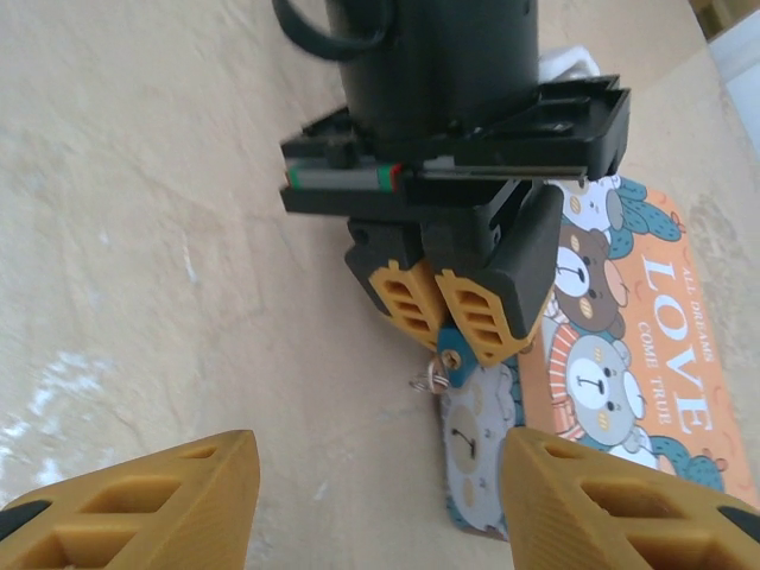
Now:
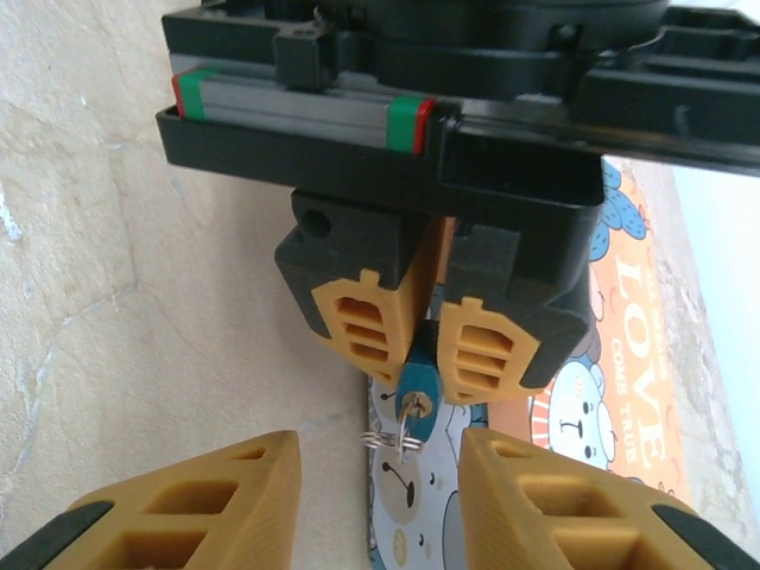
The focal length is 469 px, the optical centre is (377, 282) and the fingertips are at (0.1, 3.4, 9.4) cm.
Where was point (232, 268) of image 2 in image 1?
[324, 300]
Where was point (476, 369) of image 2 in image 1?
[482, 328]
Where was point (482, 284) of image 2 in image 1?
[445, 259]
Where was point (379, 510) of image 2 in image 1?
[451, 466]
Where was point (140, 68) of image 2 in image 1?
[264, 171]
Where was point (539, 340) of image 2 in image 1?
[497, 294]
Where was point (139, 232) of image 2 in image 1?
[264, 276]
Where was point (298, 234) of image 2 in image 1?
[354, 246]
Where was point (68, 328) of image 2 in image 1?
[222, 337]
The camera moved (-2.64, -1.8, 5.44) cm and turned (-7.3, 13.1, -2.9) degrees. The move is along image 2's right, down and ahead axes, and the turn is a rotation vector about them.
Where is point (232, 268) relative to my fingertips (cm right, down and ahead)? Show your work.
Same point in image 1: (324, 300)
Lens distortion: small
Without the rotation = (324, 300) rotated by (7.3, -13.1, 2.9) degrees = (211, 234)
Shift in y = 234 − 268 = -34 px
Pixels from centre = 234 − 282 = -48 px
Depth = (focal length × move down − pixels from centre × move ahead) / shift = (469 × (-1.8) − (-48) × 5.44) / (-34) = (-844.2 − (-261.12)) / (-34) = -583.08 / (-34) = 17.1 cm
Right of the camera = (x − centre x) × depth / focal length = (232 − 377) × 17.1 / 469 = -5.3 cm
Down from the camera = (y − centre y) × depth / focal length = (268 − 282) × 17.1 / 469 = -0.5 cm
Offset = (right, down, depth) − fingertips = (-5.3, -0.5, 17.1) − (0.1, 3.4, 9.4) = (-5.4, -3.9, 7.7) cm
If I closed now, would that point be between the fingertips? no
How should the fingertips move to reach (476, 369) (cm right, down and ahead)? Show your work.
Same point in image 1: (482, 328)
Lens distortion: small
Without the rotation = (482, 328) rotated by (7.3, -13.1, 2.9) degrees = (372, 270)
Shift in x = 372 − 476 = -104 px
Pixels from centre = 372 − 377 = -5 px
Depth = (focal length × move right − pixels from centre × move ahead) / shift = (469 × (-2.64) − (-5) × 5.44) / (-104) = (-1238.16 − (-27.2)) / (-104) = -1210.96 / (-104) = 11.6 cm
Right of the camera = (x − centre x) × depth / focal length = (476 − 377) × 11.6 / 469 = 2.4 cm
Down from the camera = (y − centre y) × depth / focal length = (369 − 282) × 11.6 / 469 = 2.2 cm
Offset = (right, down, depth) − fingertips = (2.4, 2.2, 11.6) − (0.1, 3.4, 9.4) = (2.3, -1.2, 2.2) cm
If I closed now, would that point be between the fingertips? no
